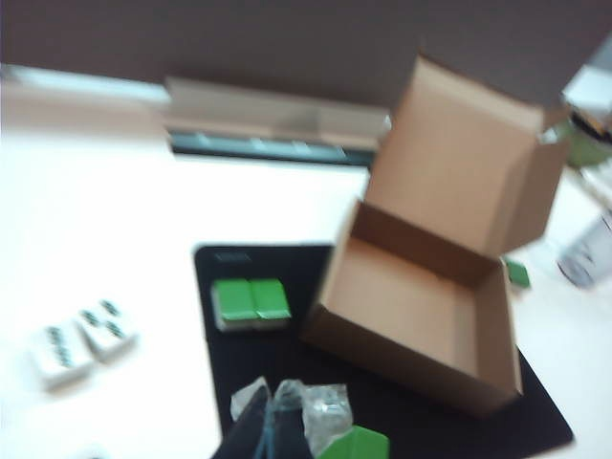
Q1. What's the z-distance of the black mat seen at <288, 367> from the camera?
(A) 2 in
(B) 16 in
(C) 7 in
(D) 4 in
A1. B

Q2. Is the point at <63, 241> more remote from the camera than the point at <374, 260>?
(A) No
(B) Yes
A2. A

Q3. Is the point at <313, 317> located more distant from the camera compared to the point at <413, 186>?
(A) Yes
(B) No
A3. B

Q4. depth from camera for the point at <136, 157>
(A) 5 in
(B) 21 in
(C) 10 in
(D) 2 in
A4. B

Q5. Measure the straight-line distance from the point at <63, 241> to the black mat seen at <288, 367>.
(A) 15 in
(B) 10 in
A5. B

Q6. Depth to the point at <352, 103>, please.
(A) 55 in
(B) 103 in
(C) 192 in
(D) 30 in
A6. D

